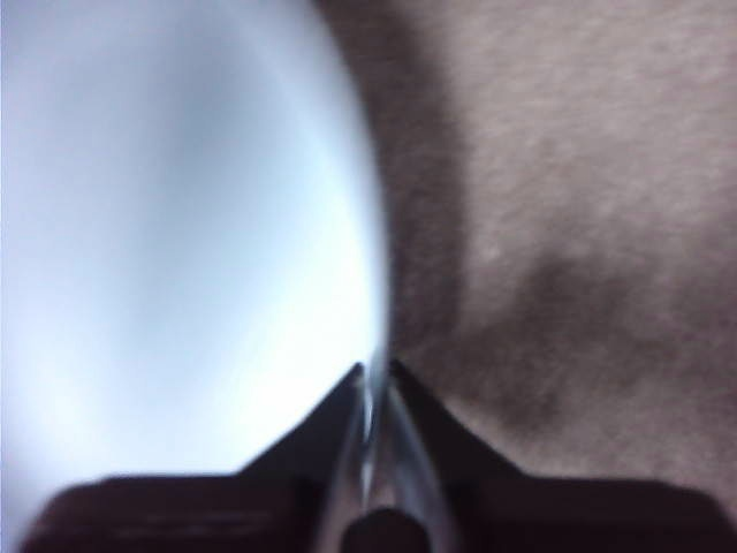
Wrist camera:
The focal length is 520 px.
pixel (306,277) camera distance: 5.9 in.
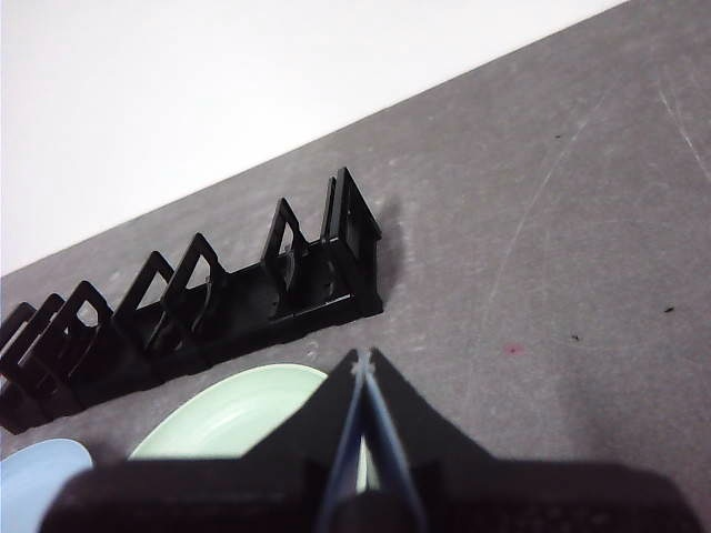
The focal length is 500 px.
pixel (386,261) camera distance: 17.9 in.
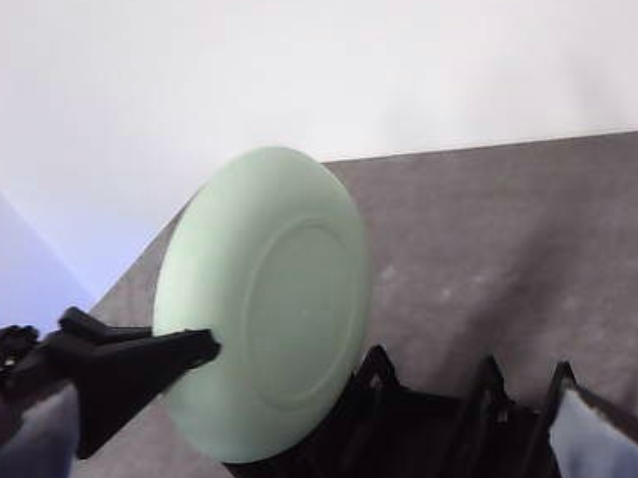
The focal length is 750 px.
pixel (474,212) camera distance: 30.3 in.
